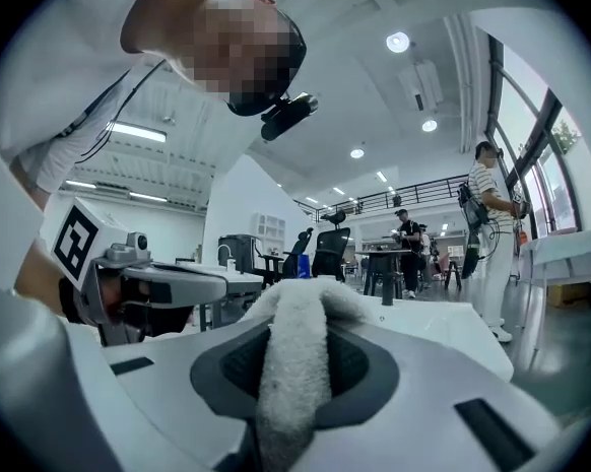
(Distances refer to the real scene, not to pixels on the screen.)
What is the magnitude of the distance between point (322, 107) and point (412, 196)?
4.53 metres

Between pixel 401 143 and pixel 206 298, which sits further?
pixel 401 143

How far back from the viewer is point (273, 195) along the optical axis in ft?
15.76

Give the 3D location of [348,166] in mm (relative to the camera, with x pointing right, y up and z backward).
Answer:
(2643, 3439, -7047)

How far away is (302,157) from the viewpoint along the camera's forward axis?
692.8 centimetres

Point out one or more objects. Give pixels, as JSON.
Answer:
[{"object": "cloth", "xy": [293, 368]}]

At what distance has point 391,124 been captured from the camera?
427.1 centimetres

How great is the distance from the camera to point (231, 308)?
4.676 ft

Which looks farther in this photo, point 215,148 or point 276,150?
point 276,150

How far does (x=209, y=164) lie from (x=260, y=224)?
207.6 centimetres

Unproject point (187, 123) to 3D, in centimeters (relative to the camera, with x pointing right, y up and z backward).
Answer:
(-177.2, 185.4, -188.3)

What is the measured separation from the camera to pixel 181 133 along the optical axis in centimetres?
206.4

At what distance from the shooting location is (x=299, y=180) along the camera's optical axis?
29.325ft

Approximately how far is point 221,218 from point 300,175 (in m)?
6.54

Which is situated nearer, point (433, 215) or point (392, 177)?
point (433, 215)

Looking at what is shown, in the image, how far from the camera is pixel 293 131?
5280 mm

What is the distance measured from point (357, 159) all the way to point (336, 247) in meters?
6.54

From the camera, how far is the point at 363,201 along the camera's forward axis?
6.85 metres
